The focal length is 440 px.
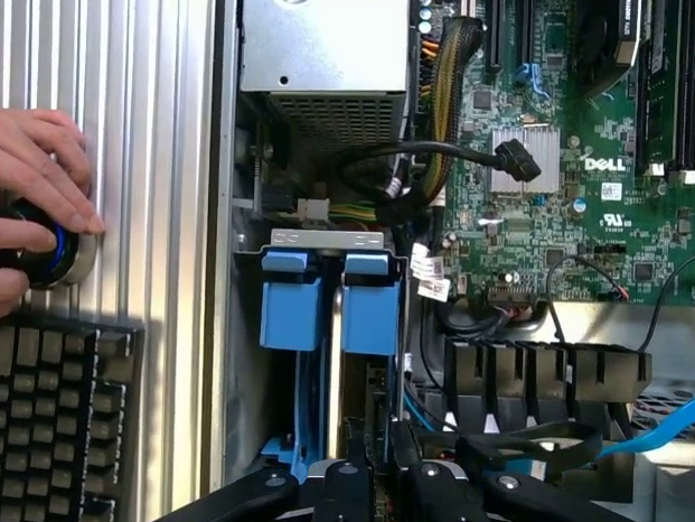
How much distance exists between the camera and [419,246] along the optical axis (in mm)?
251

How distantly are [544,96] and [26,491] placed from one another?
46.2 centimetres

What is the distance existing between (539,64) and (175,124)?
27.2 centimetres

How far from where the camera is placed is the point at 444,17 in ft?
0.994

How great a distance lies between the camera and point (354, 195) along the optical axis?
312mm

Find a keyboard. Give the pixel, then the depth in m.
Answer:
(53, 419), 0.310 m

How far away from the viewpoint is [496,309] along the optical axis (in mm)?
299

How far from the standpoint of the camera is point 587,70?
26.5cm

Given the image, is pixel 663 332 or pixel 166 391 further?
pixel 166 391

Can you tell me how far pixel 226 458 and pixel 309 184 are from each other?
16.0 centimetres

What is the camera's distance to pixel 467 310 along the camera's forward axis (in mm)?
308

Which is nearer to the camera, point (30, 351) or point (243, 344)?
point (243, 344)

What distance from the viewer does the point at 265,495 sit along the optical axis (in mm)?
96

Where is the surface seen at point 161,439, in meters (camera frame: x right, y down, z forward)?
(-0.146, 0.140, 0.341)

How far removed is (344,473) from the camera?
0.107m

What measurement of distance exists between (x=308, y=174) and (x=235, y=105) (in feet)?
0.308

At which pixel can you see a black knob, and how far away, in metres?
(47, 250), 0.308 metres

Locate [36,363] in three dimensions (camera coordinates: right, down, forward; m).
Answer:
(-0.224, 0.074, 0.310)

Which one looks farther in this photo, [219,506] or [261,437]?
[261,437]
